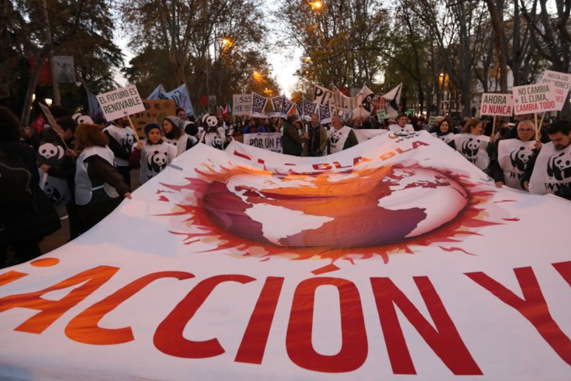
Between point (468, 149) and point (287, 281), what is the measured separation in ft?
19.5

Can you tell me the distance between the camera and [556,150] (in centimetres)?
436

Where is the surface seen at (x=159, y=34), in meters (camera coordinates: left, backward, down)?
(7.14, -24.58, -8.90)

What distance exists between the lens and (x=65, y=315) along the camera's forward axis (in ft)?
8.44

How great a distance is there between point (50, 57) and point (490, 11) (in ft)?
54.7

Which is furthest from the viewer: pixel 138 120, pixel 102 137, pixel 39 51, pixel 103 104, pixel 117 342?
pixel 39 51

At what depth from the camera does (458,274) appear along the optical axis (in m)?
2.83

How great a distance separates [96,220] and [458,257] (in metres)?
3.79

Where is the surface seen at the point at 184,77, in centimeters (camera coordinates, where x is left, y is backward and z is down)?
(479, -2047, -541)

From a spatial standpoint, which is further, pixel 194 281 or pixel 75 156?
pixel 75 156

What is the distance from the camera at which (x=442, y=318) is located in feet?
7.95

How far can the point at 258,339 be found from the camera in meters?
2.35

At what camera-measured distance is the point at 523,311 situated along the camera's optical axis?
2393mm

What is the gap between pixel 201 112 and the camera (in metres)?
35.3

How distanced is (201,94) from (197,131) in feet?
86.2

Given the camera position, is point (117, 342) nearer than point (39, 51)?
Yes

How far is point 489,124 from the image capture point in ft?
38.7

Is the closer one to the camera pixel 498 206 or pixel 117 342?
pixel 117 342

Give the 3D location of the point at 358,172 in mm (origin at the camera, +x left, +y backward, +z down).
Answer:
(-1079, -6160, -259)

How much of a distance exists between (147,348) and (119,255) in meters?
1.29

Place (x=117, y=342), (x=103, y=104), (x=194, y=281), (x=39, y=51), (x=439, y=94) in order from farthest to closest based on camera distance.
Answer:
(x=439, y=94) > (x=39, y=51) > (x=103, y=104) > (x=194, y=281) > (x=117, y=342)

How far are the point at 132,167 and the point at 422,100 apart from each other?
2444 cm

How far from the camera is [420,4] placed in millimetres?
20880
